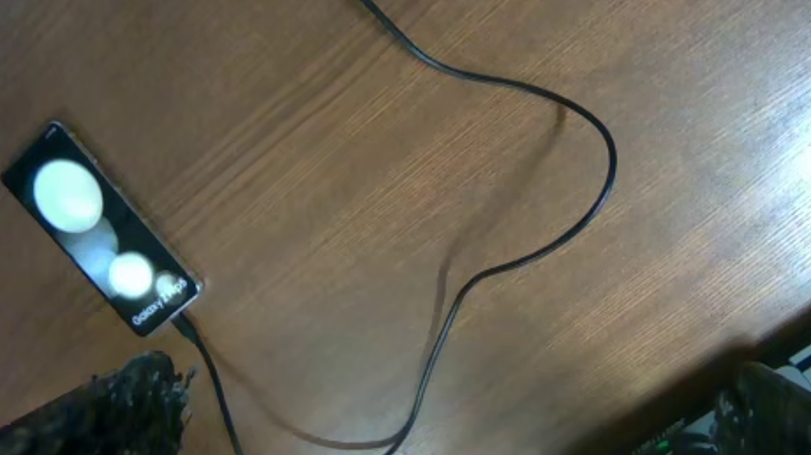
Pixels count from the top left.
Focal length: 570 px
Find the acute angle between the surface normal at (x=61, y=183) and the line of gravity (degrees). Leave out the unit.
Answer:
1
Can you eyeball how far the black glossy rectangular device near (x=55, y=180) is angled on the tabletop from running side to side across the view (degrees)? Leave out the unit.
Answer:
49
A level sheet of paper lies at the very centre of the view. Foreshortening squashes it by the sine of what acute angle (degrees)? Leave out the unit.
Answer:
70
